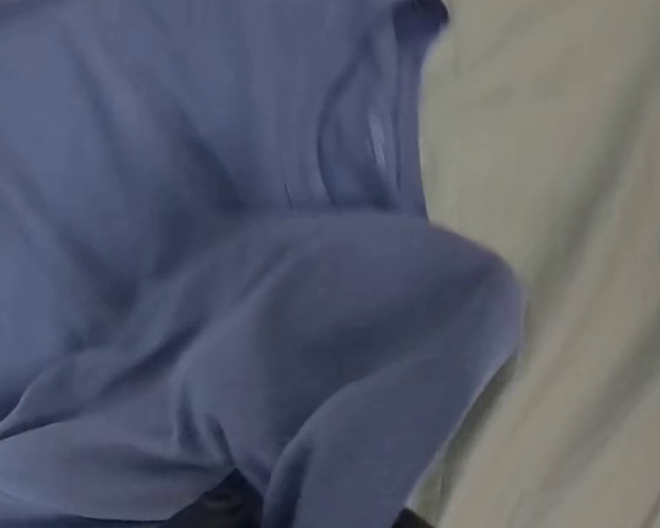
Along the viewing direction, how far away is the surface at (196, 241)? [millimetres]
225 millimeters
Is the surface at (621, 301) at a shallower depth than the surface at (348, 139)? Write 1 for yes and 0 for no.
1
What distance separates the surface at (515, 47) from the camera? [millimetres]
244 millimeters
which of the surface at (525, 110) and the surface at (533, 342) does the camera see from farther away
the surface at (525, 110)
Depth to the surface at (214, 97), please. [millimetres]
248 millimeters
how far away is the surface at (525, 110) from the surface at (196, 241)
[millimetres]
179 millimeters
